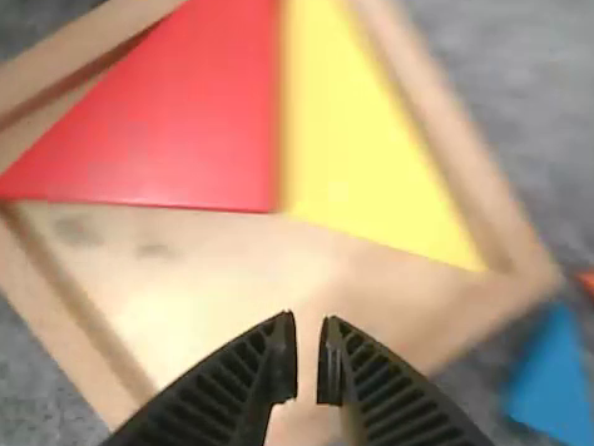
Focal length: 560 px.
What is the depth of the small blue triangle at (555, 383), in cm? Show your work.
True size ≈ 2.4 cm
Opposite edges: (502, 392), (588, 379)
Apparent size = √((588 − 502)² + (392 − 379)²) = 87 px
Depth = focal length × true size / apparent size = 560 × 2.4 / 87 = 15.4 cm
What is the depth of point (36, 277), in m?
0.14
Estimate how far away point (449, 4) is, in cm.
15.8
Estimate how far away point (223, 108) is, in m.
0.14
